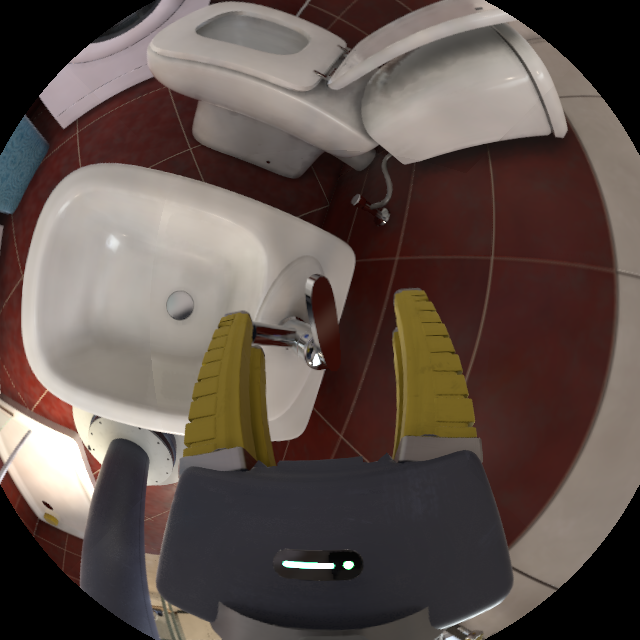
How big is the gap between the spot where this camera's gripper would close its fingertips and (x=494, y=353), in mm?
240

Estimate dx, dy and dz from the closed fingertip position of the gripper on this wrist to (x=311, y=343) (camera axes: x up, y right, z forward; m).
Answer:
(-0.019, -0.012, 0.088)

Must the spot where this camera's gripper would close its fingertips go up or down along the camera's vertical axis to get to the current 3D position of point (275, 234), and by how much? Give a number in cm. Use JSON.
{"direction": "up", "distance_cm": 13.2}

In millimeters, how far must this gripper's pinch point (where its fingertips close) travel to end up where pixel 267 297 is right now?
181

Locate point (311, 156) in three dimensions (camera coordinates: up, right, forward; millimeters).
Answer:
(489, -25, 520)

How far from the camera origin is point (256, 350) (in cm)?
15.2

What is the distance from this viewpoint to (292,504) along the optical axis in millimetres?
38

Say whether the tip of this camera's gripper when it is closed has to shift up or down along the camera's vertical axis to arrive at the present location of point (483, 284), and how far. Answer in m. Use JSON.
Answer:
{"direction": "up", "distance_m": 0.058}

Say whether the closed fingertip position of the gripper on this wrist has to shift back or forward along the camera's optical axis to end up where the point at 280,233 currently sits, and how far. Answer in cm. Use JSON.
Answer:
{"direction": "forward", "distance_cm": 15.3}

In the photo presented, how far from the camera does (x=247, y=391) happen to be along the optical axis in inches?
3.64

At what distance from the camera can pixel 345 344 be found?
19.34 inches

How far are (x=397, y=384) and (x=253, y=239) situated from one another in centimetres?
27.1

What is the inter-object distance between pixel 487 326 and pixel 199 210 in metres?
0.425

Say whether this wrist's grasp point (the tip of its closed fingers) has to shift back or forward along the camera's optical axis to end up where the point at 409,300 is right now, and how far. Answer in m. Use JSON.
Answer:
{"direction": "back", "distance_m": 0.028}

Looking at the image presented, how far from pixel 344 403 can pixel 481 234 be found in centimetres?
41.9

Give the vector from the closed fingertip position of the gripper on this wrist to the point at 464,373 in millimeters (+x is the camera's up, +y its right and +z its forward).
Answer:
(-68, 199, 103)

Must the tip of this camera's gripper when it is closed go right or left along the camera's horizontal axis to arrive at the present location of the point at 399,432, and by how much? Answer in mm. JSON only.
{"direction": "right", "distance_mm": 32}

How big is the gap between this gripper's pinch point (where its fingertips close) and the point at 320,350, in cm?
6.5

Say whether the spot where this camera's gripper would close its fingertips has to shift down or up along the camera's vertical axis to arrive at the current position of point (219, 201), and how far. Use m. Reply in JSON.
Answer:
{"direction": "up", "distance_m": 0.170}

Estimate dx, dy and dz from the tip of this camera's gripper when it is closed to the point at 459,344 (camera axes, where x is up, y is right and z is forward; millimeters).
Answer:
(-29, 199, 121)
